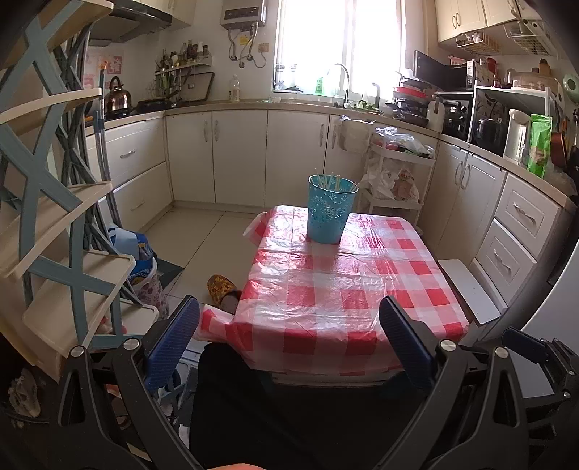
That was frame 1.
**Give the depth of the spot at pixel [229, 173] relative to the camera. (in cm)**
144.6 centimetres

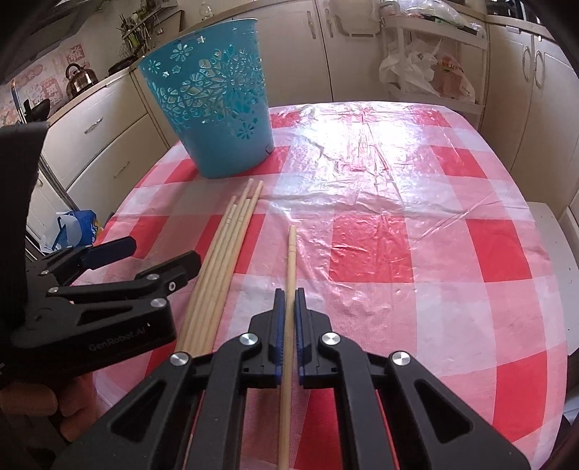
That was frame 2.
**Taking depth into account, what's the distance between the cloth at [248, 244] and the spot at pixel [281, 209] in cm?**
4.0 centimetres

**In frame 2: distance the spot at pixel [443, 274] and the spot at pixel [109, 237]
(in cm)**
34.5 centimetres

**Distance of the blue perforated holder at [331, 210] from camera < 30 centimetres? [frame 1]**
nope

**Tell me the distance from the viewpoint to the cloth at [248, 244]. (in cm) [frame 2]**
16.6 centimetres

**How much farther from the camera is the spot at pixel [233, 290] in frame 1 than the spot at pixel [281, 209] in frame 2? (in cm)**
72.1 centimetres

